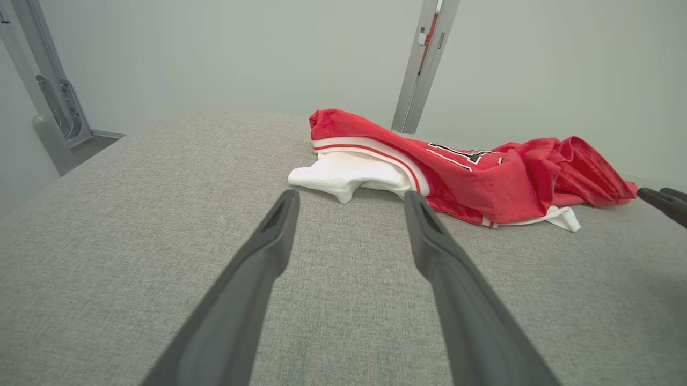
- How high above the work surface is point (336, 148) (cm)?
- approx. 1.6 cm
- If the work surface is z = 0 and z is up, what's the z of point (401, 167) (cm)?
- approx. 3.6 cm
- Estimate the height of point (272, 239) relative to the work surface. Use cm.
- approx. 11.1 cm
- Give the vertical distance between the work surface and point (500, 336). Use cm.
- approx. 12.4 cm
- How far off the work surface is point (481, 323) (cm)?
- approx. 12.2 cm
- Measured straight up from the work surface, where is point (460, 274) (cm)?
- approx. 12.0 cm
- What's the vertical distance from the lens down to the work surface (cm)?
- approx. 17.9 cm
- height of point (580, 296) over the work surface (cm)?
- approx. 0.0 cm
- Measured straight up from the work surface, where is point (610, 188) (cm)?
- approx. 2.1 cm
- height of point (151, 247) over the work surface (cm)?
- approx. 0.0 cm
